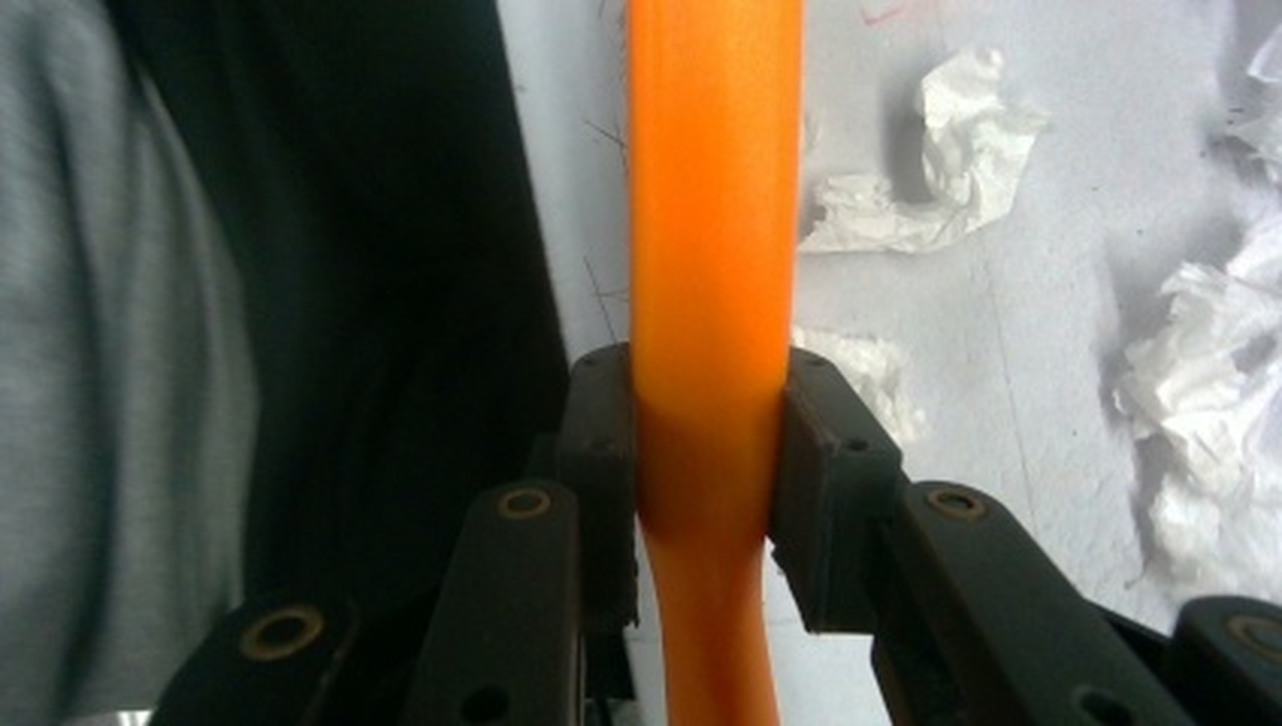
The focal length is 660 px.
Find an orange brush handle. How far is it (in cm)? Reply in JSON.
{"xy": [715, 46], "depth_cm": 7.8}
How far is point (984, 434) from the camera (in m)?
0.164
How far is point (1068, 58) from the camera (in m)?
0.157
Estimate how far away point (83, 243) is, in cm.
22.1
